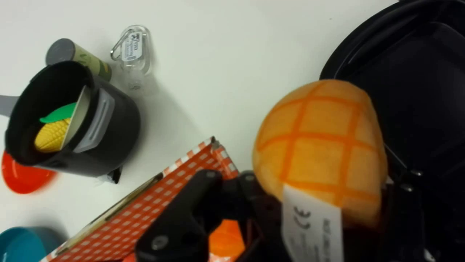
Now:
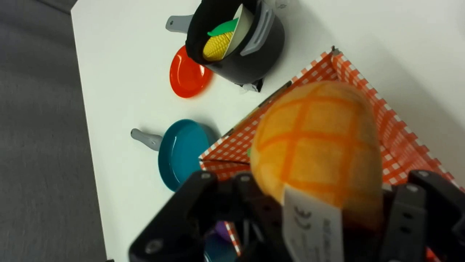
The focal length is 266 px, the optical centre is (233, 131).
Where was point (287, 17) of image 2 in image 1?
[145, 99]
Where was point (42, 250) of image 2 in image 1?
out of view
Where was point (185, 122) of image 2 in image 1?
[17, 230]
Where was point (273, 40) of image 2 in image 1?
[122, 129]
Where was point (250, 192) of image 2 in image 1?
on the gripper
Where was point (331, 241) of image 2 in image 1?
on the gripper
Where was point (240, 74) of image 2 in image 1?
[83, 170]
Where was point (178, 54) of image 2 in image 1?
hidden
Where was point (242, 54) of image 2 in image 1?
[75, 152]
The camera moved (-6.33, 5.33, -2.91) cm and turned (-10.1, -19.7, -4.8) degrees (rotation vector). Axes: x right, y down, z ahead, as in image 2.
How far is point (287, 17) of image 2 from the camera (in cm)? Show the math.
In image 1: (145, 99)
Lens distortion: small
Corrected for the turn = (145, 99) rotated by (10.1, 19.7, 4.8) degrees = (243, 49)
Parallax in x = 243 − 287 = -44 px
Pixels from centre = 243 − 233 = 10 px
Depth = (focal length × move right − pixels from centre × move ahead) / parallax = (266 × (-6.33) − 10 × (-2.91)) / (-44) = (-1683.78 − (-29.1)) / (-44) = -1654.68 / (-44) = 37.6 cm
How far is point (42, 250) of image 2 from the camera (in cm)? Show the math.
In image 1: out of view, so can't triangulate
Depth by eye ≈ 96.6 cm
